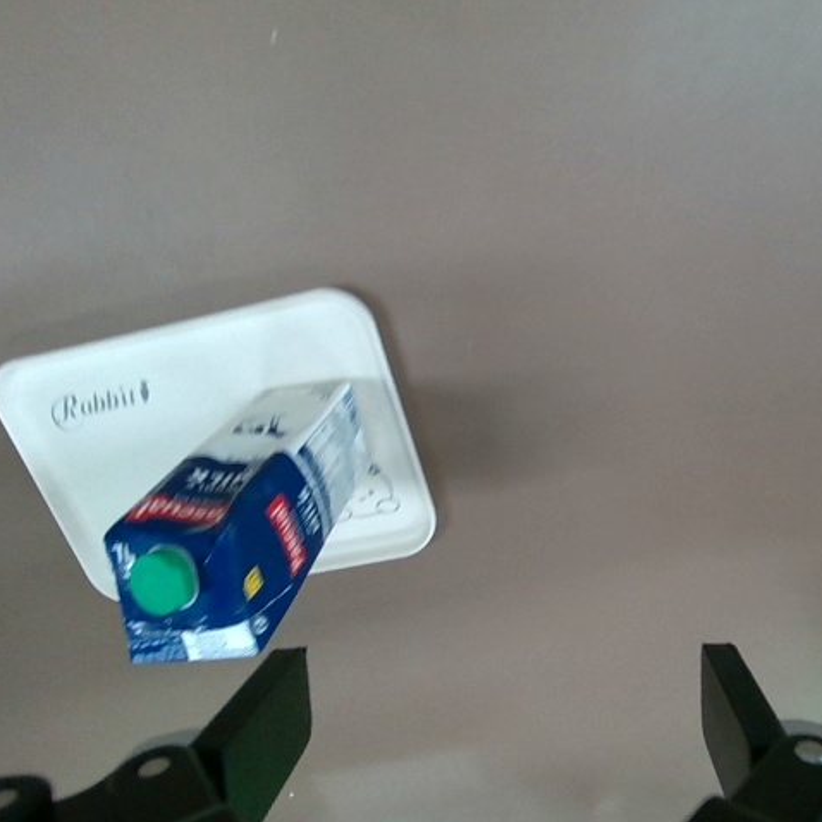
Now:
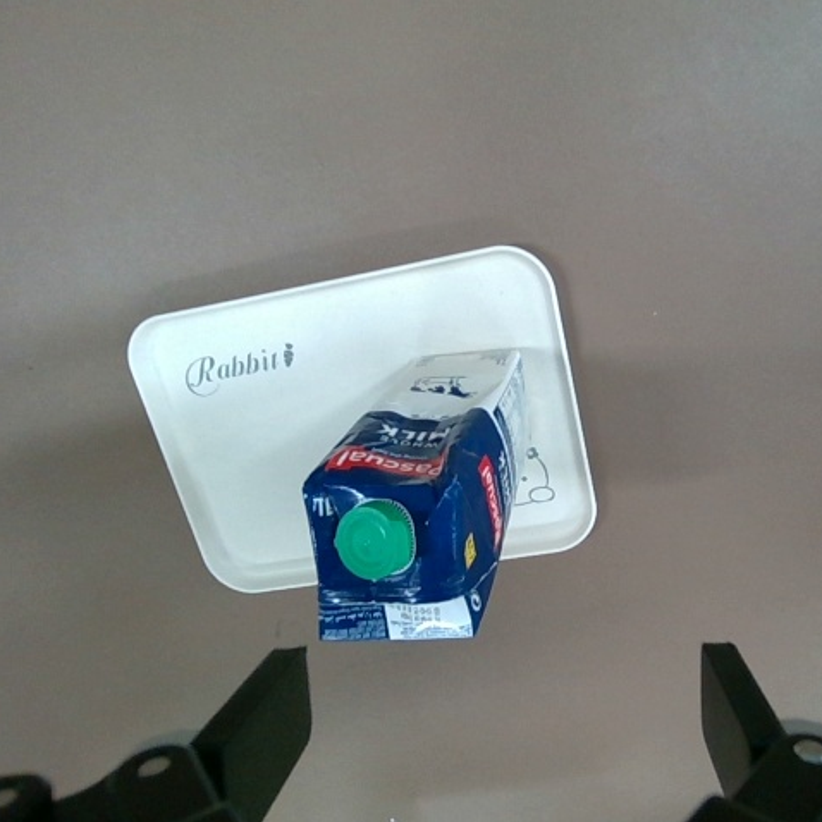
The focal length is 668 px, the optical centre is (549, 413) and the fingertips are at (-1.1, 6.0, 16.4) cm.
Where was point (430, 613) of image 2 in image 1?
[218, 637]
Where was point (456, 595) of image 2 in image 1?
[238, 622]
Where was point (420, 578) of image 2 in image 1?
[205, 609]
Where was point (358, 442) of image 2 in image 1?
[164, 491]
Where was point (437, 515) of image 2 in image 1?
[213, 558]
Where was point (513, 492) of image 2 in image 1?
[327, 516]
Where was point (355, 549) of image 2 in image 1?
[145, 590]
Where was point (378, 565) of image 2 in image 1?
[165, 602]
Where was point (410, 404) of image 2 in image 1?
[226, 447]
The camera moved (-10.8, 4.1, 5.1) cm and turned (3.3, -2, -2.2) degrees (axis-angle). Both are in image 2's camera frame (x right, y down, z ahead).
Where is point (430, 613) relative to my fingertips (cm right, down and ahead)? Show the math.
Same point in image 1: (218, 637)
Lens distortion: small
Without the rotation = (218, 637) rotated by (-3.3, 2, 2.2) degrees = (231, 664)
Disparity in x = 231 − 430 = -199 px
Pixels from centre = 231 − 549 = -318 px
Depth = (focal length × move right − pixels from centre × move ahead) / disparity = (668 × (-10.8) − (-318) × 5.1) / (-199) = (-7214.4 − (-1621.8)) / (-199) = -5592.6 / (-199) = 28.1 cm
Right of the camera = (x − centre x) × depth / focal length = (430 − 549) × 28.1 / 668 = -5.0 cm
Down from the camera = (y − centre y) × depth / focal length = (613 − 413) × 28.1 / 668 = 8.4 cm
Offset = (right, down, depth) − fingertips = (-5.0, 8.4, 28.1) − (-1.1, 6.0, 16.4) = (-3.9, 2.4, 11.7) cm
Between the fingers? no
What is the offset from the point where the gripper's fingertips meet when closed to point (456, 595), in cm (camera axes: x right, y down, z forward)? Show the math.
Same point in image 1: (238, 622)
Lens distortion: small
Without the rotation = (238, 622) rotated by (-3.3, 2, 2.2) degrees = (252, 650)
Disparity in x = 252 − 456 = -204 px
Pixels from centre = 252 − 549 = -297 px
Depth = (focal length × move right − pixels from centre × move ahead) / disparity = (668 × (-10.8) − (-297) × 5.1) / (-204) = (-7214.4 − (-1514.7)) / (-204) = -5699.7 / (-204) = 27.9 cm
Right of the camera = (x − centre x) × depth / focal length = (456 − 549) × 27.9 / 668 = -3.9 cm
Down from the camera = (y − centre y) × depth / focal length = (595 − 413) × 27.9 / 668 = 7.6 cm
Offset = (right, down, depth) − fingertips = (-3.9, 7.6, 27.9) − (-1.1, 6.0, 16.4) = (-2.8, 1.6, 11.5) cm
Between the fingers? no
